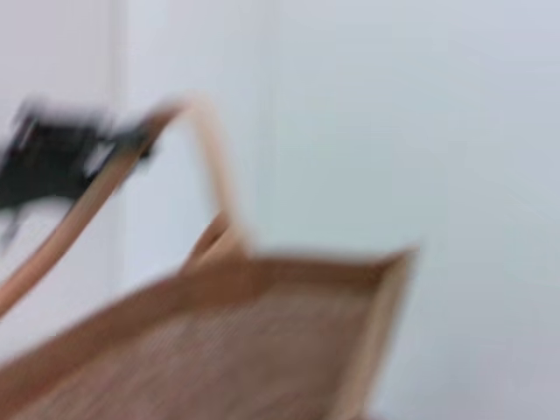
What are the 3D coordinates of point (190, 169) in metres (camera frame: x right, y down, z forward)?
(-0.144, -0.063, 0.797)

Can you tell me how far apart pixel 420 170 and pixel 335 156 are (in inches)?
4.22

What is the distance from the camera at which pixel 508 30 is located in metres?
0.53

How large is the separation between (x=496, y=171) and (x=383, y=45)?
18.8 centimetres

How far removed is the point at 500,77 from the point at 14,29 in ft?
2.19

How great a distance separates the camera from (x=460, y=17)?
0.55 meters

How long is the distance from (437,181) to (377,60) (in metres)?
0.15

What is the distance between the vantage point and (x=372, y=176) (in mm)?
616

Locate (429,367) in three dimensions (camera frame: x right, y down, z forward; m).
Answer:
(0.158, 0.172, 0.589)

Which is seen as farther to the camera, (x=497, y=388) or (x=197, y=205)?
(x=197, y=205)

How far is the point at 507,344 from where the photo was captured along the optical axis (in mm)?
543

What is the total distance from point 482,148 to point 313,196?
20.8 cm

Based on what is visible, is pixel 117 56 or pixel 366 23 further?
pixel 117 56

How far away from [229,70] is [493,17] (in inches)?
13.56

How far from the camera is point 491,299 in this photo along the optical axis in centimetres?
54.9

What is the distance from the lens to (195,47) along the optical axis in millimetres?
762

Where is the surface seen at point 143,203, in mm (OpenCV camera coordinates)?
(-233, -13, 868)

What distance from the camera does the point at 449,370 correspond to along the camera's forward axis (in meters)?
0.58

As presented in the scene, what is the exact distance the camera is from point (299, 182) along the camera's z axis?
67.2cm

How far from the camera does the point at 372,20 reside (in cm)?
60.6

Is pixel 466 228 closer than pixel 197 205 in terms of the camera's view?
Yes
